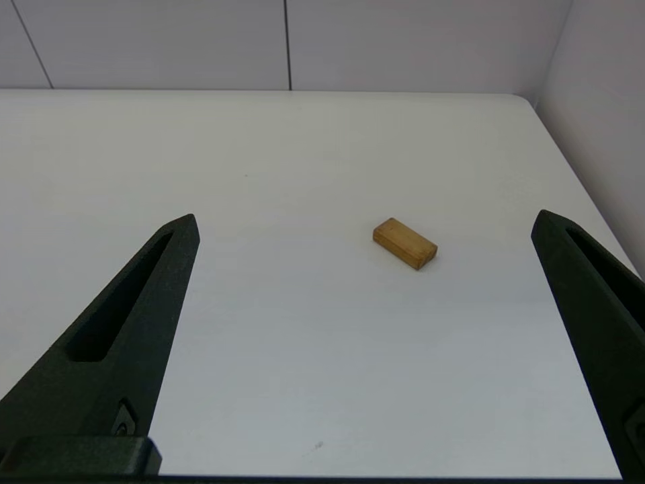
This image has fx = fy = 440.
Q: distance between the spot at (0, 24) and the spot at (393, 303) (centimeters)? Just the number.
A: 71.5
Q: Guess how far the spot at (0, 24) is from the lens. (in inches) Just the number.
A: 25.5
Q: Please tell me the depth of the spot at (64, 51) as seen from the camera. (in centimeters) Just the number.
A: 66.9
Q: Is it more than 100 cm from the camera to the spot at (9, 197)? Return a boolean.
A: False
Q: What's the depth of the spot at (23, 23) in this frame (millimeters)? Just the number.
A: 644
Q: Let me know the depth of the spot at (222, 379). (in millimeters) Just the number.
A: 308
